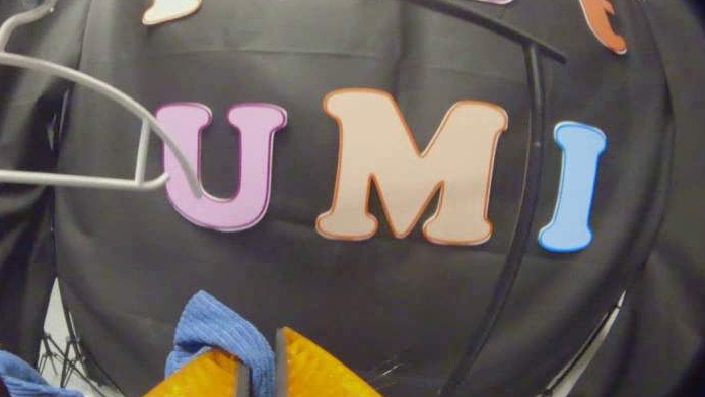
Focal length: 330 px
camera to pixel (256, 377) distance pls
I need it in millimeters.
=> I'd say 96 millimeters.
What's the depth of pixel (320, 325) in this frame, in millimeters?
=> Close to 631 millimeters.
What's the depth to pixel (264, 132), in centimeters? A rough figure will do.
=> The camera is 57 centimeters from pixel (264, 132).
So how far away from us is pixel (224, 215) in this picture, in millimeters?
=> 599 millimeters from the camera.
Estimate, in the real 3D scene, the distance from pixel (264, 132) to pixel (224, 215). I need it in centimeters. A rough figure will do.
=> I'd say 20 centimeters.
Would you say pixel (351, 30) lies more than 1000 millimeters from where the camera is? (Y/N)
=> N
